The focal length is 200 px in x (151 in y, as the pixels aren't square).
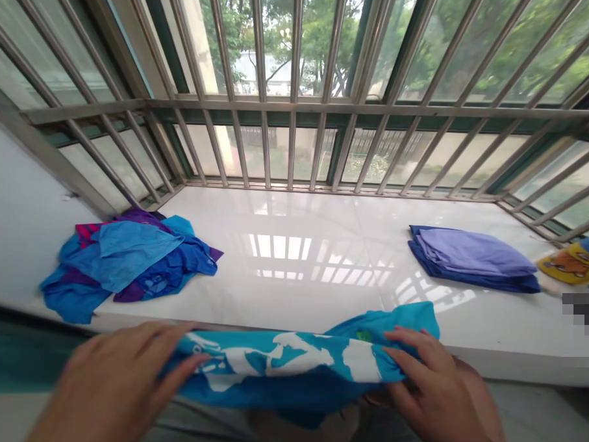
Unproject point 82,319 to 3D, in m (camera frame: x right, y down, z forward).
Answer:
(-0.514, 0.315, 0.487)

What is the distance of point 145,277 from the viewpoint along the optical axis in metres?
0.485

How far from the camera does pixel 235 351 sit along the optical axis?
0.281 meters

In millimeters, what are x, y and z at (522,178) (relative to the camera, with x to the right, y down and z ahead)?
(942, -235, 853)

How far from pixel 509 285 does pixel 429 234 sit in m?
0.234

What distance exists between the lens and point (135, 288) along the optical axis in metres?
0.479

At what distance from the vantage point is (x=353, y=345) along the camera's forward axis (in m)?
0.310

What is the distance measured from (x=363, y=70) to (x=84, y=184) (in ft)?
2.815

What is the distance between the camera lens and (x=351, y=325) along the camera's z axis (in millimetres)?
439

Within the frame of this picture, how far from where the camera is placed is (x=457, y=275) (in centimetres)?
55.0

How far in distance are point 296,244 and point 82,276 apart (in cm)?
100.9

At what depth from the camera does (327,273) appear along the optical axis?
1980mm

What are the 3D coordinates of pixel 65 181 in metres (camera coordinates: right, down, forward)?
(-0.574, -0.130, 0.478)

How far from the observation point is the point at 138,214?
672mm

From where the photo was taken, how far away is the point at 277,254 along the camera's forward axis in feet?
4.900
